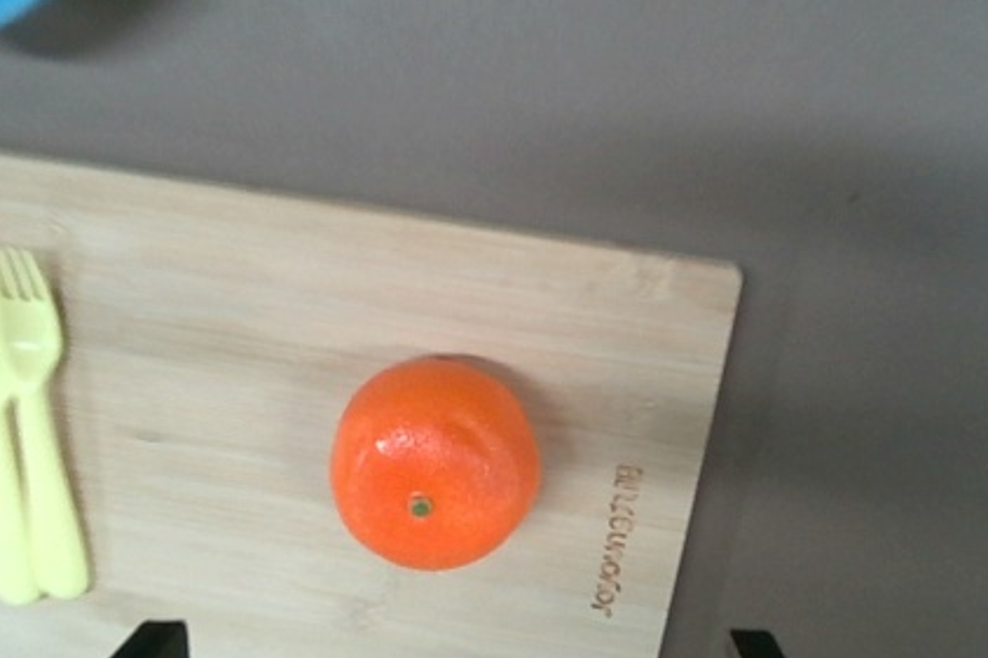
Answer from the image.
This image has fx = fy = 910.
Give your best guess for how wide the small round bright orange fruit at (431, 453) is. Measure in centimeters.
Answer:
7 centimeters
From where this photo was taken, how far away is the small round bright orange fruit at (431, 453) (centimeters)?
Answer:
31 centimeters
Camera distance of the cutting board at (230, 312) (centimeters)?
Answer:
35 centimeters
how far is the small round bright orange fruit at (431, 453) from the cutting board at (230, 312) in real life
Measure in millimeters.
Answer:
107 millimeters
